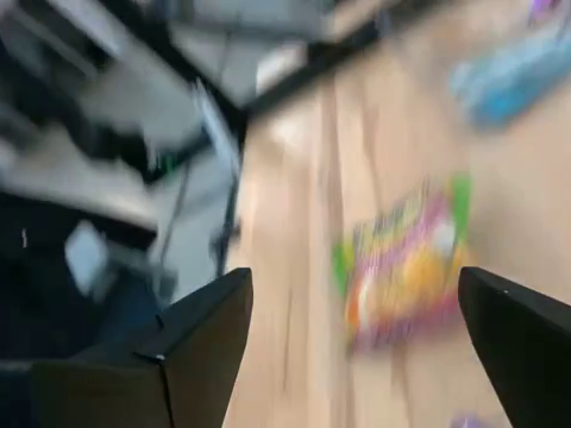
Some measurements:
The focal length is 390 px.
In this image, the packet sits on the gripper's right.
The along-axis distance from the fingertips to the packet works out to 156 mm.
